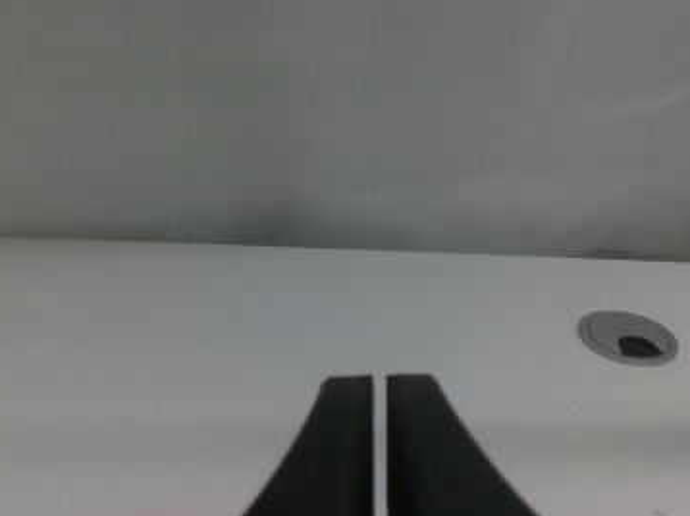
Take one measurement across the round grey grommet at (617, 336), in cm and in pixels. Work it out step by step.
Physical span ~ 5.7 cm
Opposite edges: (578, 328), (676, 348)
Span in pixels = sqrt((676 - 578)**2 + (348 - 328)**2) = 100 px
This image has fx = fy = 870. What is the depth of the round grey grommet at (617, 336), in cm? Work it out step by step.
Distance from the camera = focal length * physical span / span in pixels = 870 * 5.7 / 100 = 49.6 cm
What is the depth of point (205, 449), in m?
0.41
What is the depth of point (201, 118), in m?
0.57
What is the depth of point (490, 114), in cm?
60.4
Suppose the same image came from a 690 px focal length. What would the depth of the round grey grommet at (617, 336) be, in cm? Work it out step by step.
Distance from the camera = focal length * physical span / span in pixels = 690 * 5.7 / 100 = 39.3 cm
